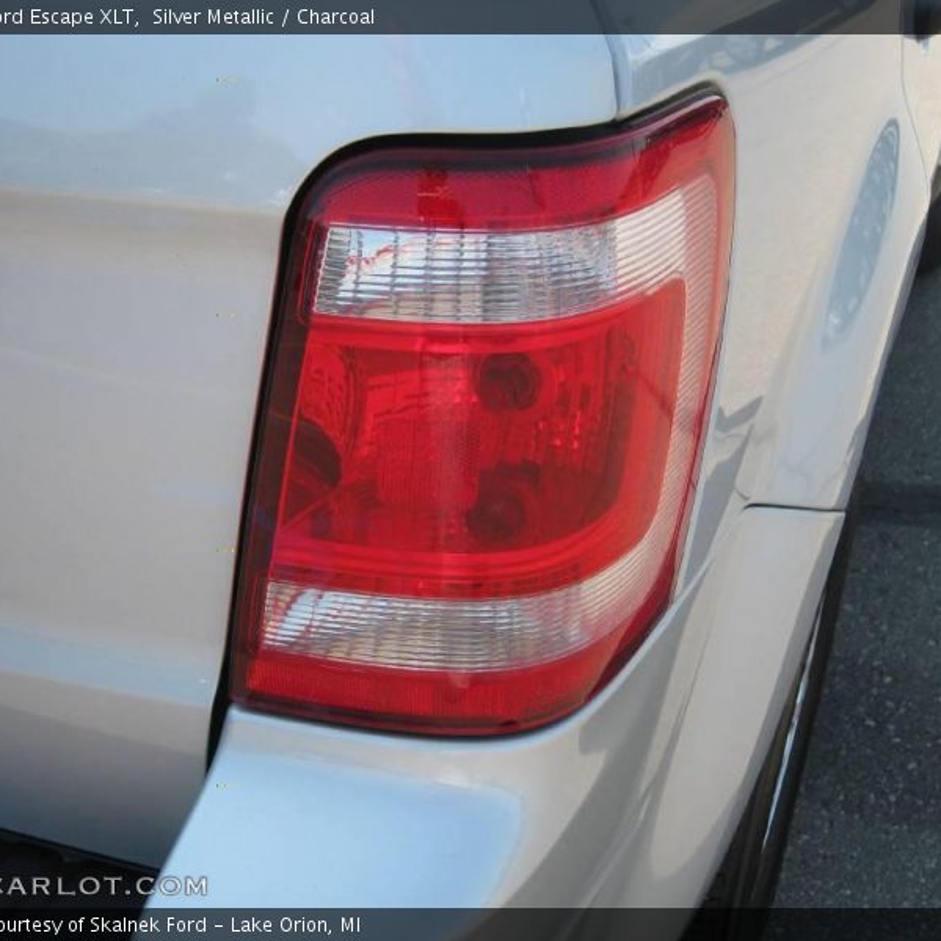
### The tail light housing — how wide is it in reality? Give it in m.
0.27 m

### Okay, and how long is the tail light housing? Give it in m.
0.41 m

